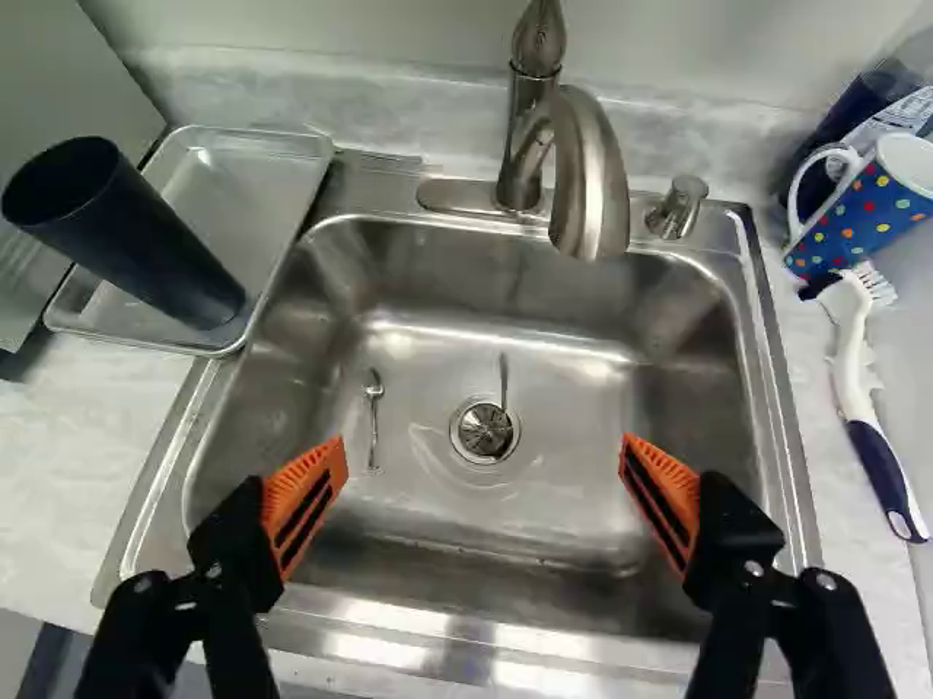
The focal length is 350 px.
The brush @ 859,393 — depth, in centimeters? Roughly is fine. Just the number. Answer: 35
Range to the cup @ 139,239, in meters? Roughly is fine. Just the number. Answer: 0.27
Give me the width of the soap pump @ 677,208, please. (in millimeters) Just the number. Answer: 45
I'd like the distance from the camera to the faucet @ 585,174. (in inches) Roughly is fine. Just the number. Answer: 8
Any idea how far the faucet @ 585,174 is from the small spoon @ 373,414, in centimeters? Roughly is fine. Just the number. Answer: 47
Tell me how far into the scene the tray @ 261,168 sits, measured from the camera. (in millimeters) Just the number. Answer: 481
